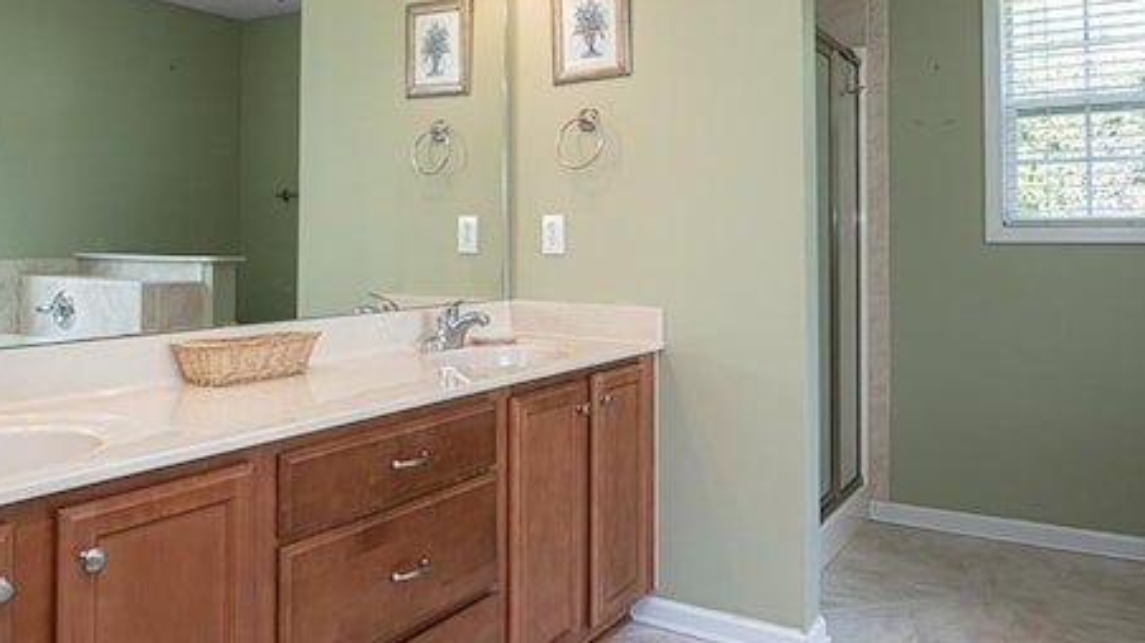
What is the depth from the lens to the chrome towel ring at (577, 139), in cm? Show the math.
Edge pixels: (581, 109), (581, 170)
True size parallel to the image plane ≈ 19.2 cm
Apparent size = 170 − 109 = 61 px
Focal length ≈ 840 px
Depth = focal length × true size / apparent size = 840 × 19.2 / 61 = 264.4 cm
